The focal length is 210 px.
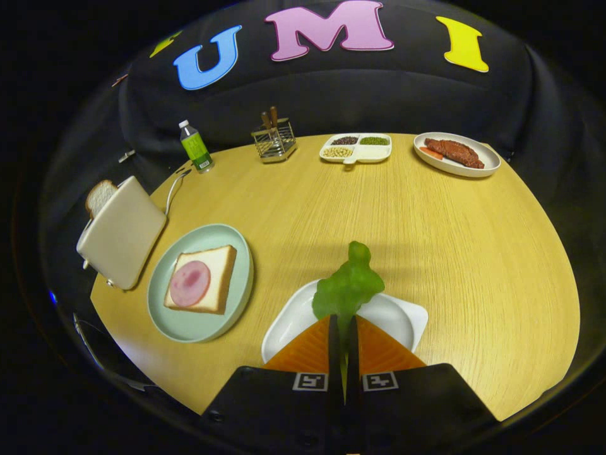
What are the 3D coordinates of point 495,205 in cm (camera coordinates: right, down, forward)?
(31.4, -4.9, 23.3)

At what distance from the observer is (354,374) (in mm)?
68

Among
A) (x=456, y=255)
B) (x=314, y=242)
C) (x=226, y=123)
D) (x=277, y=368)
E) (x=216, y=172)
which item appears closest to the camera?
(x=277, y=368)

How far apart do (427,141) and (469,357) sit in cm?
48.7

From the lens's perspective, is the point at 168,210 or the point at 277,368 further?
the point at 168,210

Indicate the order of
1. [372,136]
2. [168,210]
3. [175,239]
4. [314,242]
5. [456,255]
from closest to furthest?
[456,255], [314,242], [175,239], [372,136], [168,210]

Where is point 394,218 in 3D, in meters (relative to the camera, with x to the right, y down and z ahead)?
(0.129, -0.015, 0.272)

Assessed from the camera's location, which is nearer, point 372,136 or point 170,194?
point 372,136

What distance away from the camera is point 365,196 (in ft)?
1.05

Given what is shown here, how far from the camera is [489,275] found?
0.547ft

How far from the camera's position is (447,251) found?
8.32 inches

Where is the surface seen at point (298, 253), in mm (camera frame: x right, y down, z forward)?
(-7, 39, 276)

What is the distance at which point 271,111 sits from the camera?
0.36 metres

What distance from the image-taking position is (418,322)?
15.2cm

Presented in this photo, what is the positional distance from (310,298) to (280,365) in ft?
0.46

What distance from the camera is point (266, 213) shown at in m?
0.36

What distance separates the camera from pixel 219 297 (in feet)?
0.76

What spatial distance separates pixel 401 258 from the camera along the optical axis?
0.739ft

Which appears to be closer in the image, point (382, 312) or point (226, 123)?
point (382, 312)

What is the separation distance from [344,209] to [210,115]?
2.395 feet

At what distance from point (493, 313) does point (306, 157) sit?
510 mm

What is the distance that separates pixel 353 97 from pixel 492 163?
435 mm

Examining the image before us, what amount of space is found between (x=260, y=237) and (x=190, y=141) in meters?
0.48
